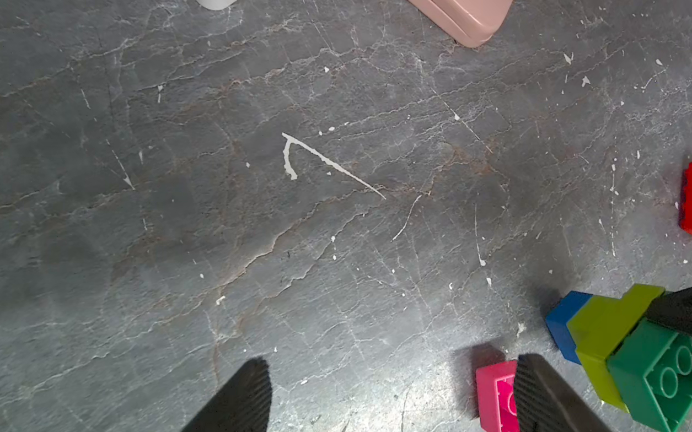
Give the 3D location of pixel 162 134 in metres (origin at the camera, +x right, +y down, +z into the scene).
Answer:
(-0.088, -0.039, 0.192)

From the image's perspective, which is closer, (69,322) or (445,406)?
(69,322)

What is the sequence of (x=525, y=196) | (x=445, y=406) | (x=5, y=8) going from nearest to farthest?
1. (x=5, y=8)
2. (x=445, y=406)
3. (x=525, y=196)

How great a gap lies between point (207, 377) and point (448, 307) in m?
0.13

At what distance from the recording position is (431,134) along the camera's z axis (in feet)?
0.77

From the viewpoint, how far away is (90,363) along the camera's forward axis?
0.18 meters

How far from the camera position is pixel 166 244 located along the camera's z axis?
0.19m

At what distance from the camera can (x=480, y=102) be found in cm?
24.6

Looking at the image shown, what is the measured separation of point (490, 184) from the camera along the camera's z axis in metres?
0.24

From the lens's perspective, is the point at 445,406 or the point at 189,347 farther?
the point at 445,406

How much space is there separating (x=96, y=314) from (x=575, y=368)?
0.29 m

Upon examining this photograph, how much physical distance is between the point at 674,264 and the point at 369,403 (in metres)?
0.29

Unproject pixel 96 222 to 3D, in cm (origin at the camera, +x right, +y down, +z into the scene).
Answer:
(-11.0, 0.1, 18.4)

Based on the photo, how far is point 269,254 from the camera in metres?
0.20

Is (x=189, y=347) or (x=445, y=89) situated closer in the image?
(x=189, y=347)

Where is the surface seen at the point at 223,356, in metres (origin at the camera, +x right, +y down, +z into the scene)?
(-0.057, 0.062, 0.195)

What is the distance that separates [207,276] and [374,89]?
5.28 inches

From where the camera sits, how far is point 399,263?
222mm

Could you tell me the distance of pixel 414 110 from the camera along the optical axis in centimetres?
23.1

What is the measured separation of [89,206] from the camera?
0.601 ft

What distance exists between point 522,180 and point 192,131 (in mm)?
212

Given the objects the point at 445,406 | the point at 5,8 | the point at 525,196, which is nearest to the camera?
the point at 5,8

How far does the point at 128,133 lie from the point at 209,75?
46mm
